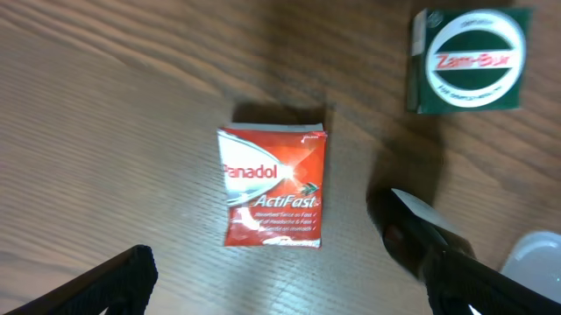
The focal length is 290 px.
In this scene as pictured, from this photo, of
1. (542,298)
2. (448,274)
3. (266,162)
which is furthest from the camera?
(266,162)

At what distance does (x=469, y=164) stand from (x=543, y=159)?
53mm

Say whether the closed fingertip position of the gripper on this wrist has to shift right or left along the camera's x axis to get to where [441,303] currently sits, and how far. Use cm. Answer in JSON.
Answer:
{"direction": "right", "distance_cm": 4.9}

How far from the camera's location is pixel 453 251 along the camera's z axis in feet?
0.274

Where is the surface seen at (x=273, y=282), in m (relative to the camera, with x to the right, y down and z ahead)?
(-0.007, 0.107, 0.244)

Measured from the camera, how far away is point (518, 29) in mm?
171

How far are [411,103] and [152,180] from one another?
8.14 inches

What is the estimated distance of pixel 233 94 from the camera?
21.4cm

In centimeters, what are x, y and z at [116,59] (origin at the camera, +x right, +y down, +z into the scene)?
(-12.6, -7.5, 21.4)

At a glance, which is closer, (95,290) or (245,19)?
(95,290)

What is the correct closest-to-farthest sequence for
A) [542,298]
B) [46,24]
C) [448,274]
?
1. [542,298]
2. [448,274]
3. [46,24]

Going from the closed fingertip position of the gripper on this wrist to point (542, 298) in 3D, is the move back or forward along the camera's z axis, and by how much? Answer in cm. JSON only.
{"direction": "back", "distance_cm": 3.5}

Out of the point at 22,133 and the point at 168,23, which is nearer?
the point at 168,23

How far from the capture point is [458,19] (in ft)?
0.562

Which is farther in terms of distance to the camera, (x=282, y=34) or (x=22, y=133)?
(x=22, y=133)

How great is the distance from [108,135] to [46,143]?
2.12 inches

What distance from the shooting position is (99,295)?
68 millimetres

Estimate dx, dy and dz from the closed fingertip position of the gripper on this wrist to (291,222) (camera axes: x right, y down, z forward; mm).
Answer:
(7, 10, 98)

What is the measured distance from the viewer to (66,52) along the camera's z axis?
0.215m

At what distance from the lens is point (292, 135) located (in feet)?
0.617

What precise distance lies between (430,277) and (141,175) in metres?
0.216

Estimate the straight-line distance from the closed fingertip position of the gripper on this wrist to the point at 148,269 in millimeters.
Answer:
43

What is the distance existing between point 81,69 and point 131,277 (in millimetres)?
203

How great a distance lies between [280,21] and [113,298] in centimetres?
19.0

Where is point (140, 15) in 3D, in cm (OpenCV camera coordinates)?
(-10.4, -10.5, 20.6)

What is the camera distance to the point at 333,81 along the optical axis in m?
0.208

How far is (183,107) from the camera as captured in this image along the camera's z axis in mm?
218
